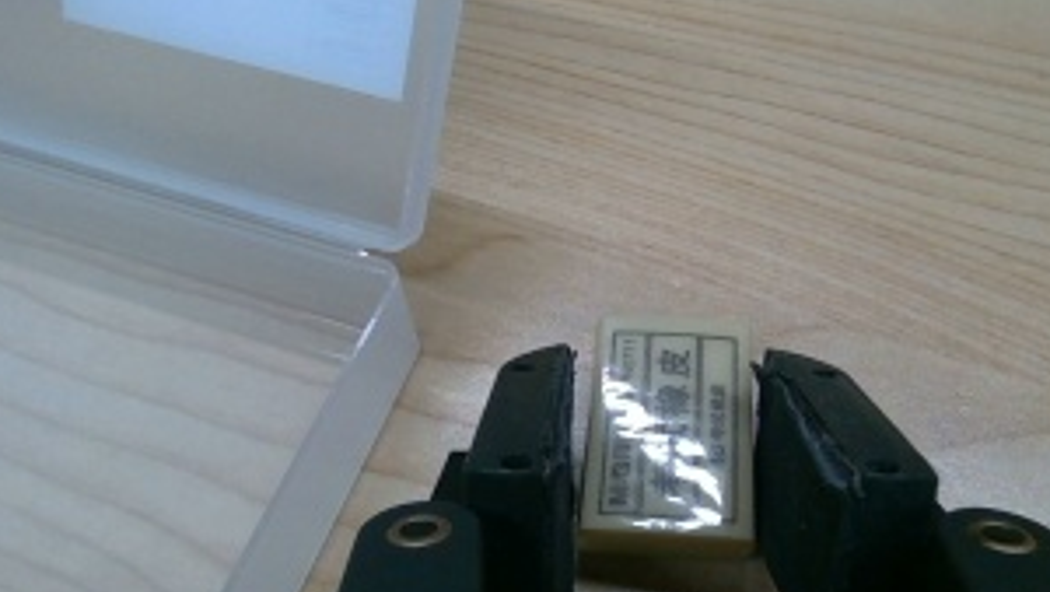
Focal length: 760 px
Need the farther of the eraser and the box from the camera. Answer: My answer is the box.
What does the eraser measure lengthwise, in m? Answer: 0.031m end to end.
How wide does the hand have to open to take the eraser, in m? Answer: Best guess: 0.020m.
